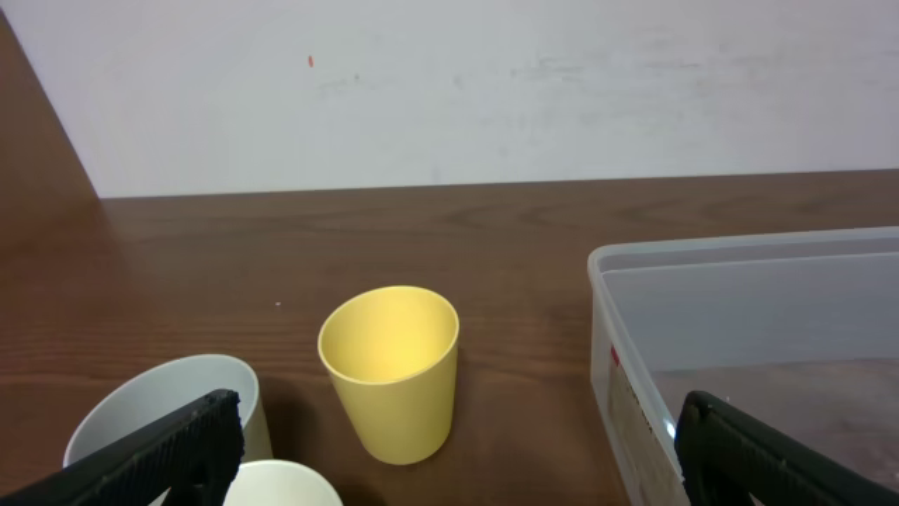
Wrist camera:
Prompt: With respect to the gripper, is the white cup at x=188, y=377 located on the left or on the right? Tell me briefly.
Response: Left, no doubt.

Prompt: Sideways adjustment for the container at x=750, y=318 in millimetres? Tell me briefly.
Response: Just about 197 mm to the right.

Prompt: The container at x=750, y=318: still ahead of the fingertips after they advance 70 mm in the direction they face? Answer yes or no.
Response: yes

